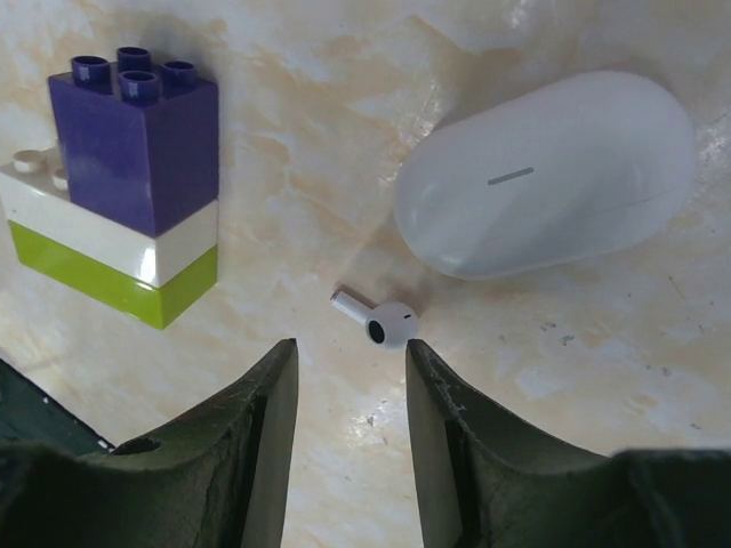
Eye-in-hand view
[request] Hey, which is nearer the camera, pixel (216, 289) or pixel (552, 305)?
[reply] pixel (552, 305)
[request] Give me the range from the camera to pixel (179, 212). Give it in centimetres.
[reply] around 15.2 cm
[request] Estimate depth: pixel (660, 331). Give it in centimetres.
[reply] around 13.5 cm
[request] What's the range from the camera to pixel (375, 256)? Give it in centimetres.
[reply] around 15.8 cm
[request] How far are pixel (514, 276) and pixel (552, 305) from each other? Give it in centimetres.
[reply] around 1.4 cm
